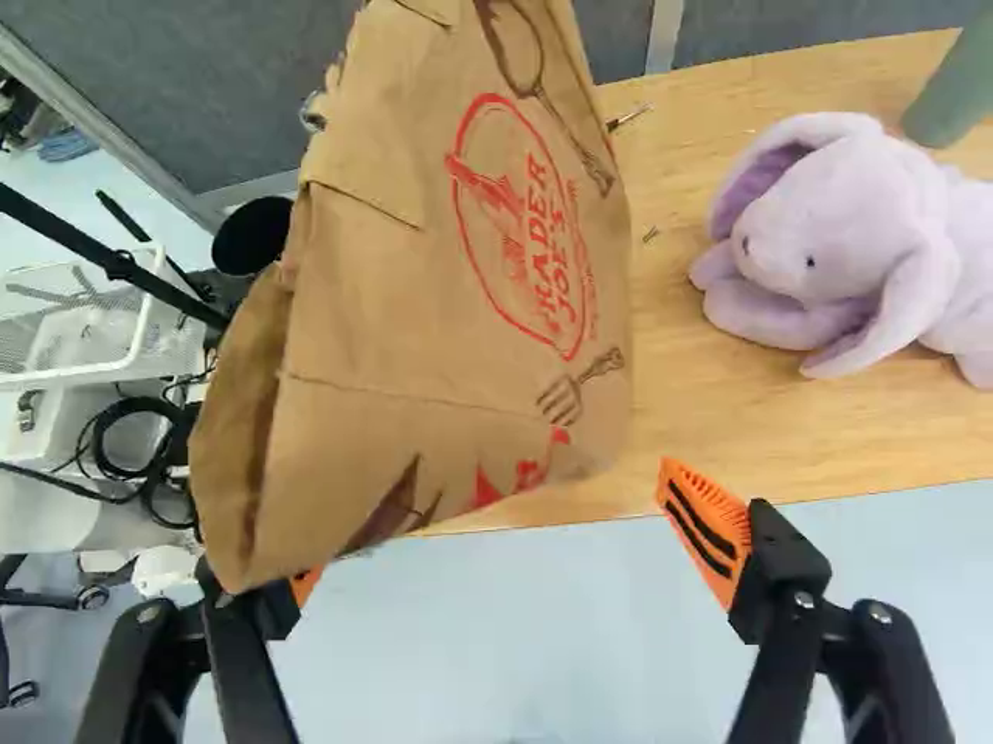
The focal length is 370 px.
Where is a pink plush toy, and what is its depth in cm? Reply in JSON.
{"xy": [854, 251], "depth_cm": 24.2}
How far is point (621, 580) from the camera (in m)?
0.966
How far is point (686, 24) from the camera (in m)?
0.518
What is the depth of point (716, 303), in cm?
38.2
